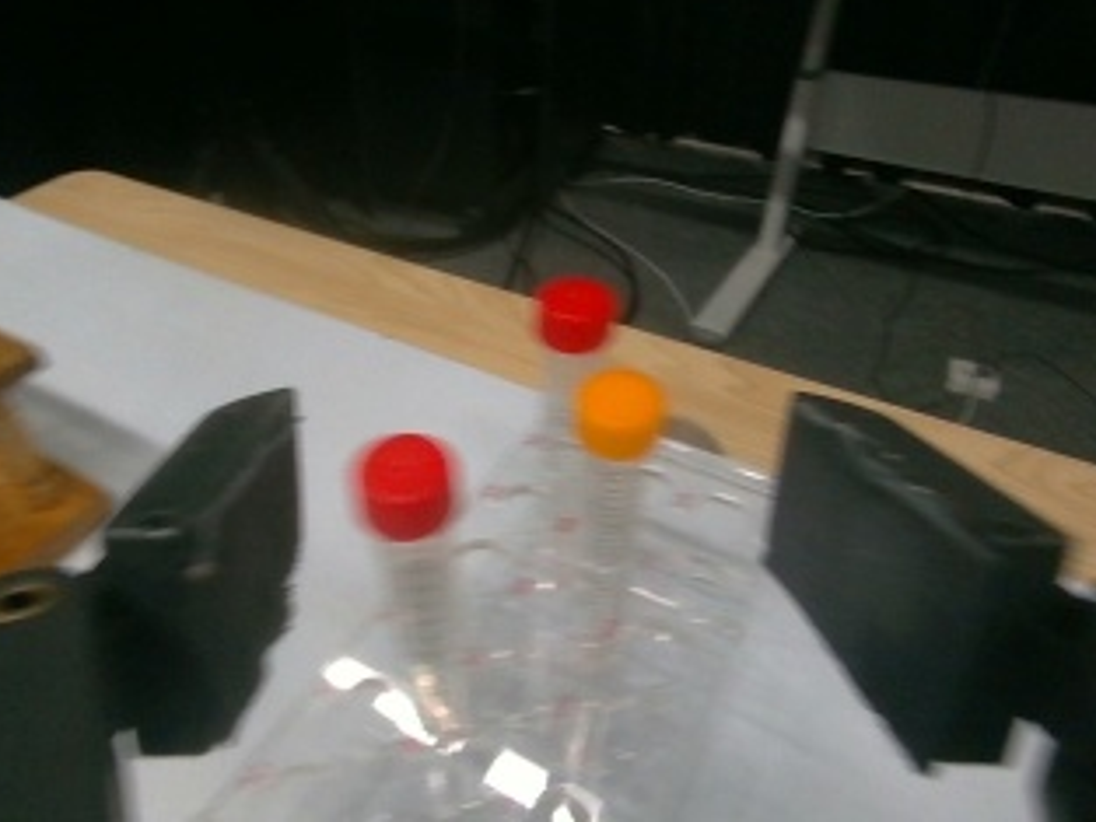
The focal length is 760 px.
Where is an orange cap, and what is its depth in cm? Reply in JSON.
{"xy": [618, 400], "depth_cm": 17.2}
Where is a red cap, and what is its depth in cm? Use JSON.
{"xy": [579, 302], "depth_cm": 19.4}
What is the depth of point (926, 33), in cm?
156.1
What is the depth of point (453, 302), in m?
0.465
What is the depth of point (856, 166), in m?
1.841
